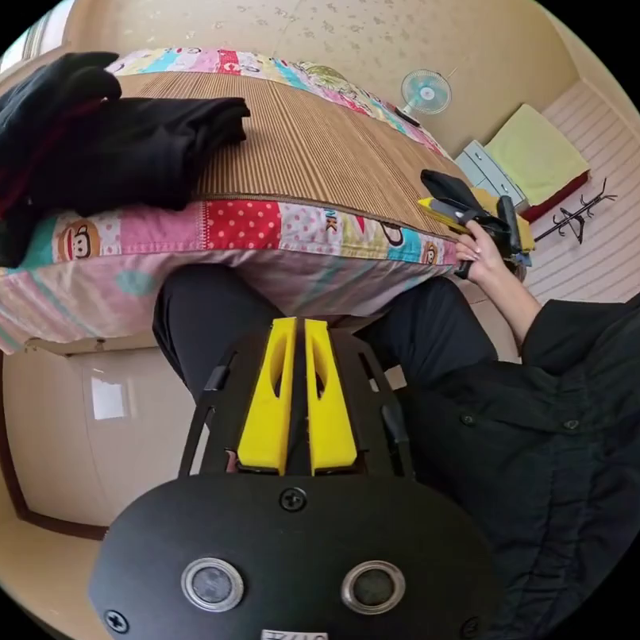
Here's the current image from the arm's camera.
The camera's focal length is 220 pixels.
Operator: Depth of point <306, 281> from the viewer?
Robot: Roughly 42.9cm.
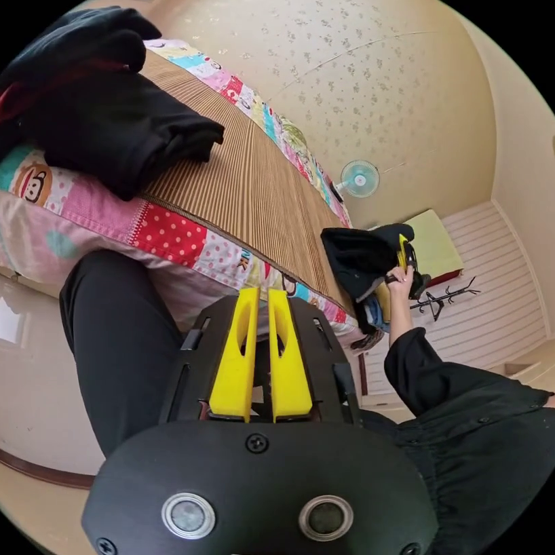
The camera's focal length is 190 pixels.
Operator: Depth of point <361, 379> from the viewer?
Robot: Roughly 232.2cm.
